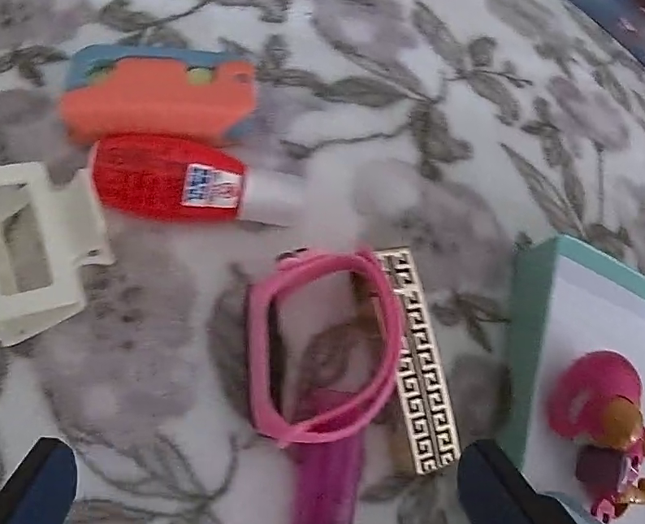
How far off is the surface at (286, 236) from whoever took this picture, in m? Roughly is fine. 0.18 m
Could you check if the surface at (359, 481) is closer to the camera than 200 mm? yes
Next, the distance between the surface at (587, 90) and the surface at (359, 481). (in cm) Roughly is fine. 27 cm
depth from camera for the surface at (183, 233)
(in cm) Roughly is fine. 17 cm
